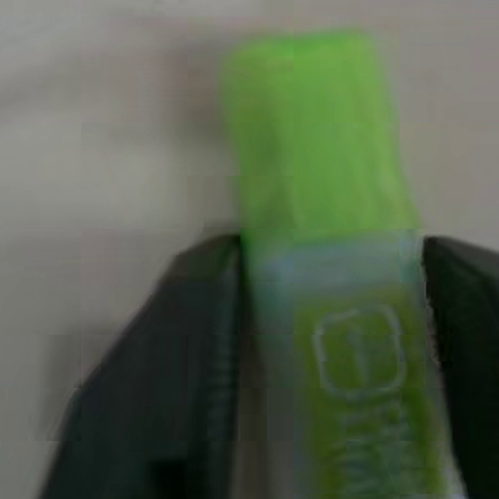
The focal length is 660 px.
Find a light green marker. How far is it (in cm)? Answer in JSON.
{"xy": [327, 221], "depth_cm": 9.1}
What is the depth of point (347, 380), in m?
0.086
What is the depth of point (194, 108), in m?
0.104
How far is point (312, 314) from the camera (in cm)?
8.9
